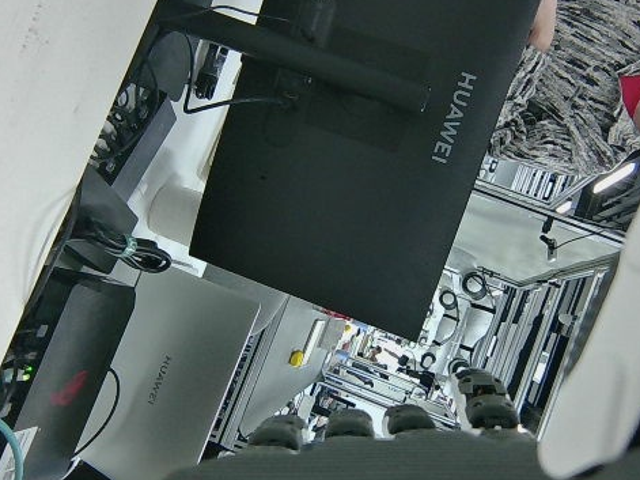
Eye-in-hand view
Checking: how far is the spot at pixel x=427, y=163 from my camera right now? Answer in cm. Maybe 73.4 centimeters.
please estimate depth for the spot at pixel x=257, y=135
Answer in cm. Approximately 78.5 centimeters.
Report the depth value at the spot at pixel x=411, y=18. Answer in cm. That's 73.7 centimeters.
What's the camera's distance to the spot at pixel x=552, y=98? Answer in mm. Maybe 1391 millimeters.
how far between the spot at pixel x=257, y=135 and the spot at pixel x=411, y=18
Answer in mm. Estimated: 229 millimeters.
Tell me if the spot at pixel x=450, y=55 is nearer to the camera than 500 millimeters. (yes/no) no
